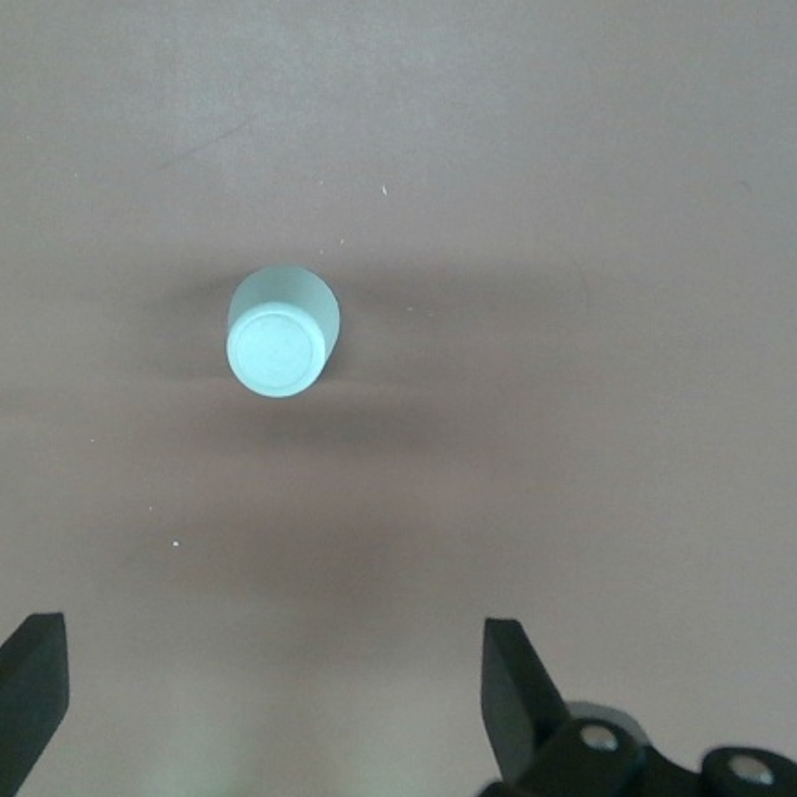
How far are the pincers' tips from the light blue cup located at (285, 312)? about 9.8 in
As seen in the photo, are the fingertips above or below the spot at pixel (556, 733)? above
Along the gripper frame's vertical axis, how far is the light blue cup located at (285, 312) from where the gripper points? up 2.7 in
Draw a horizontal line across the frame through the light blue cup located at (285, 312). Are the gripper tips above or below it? below
